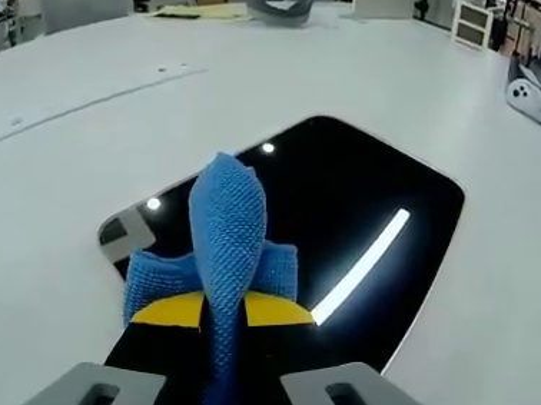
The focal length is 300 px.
Depth ordering question: the spot at pixel (248, 43) in front of the spot at pixel (232, 228) relative to the camera? Yes or no?
no

Tell me the distance from the viewpoint to the blue cleaning cloth at pixel (226, 241). Roughly is fine. Tell me briefly.
I'd estimate 11 cm.

In terms of distance to the camera, which is greater: the spot at pixel (420, 120) or the spot at pixel (198, 231)? Tell me briefly.
The spot at pixel (420, 120) sits farther back.

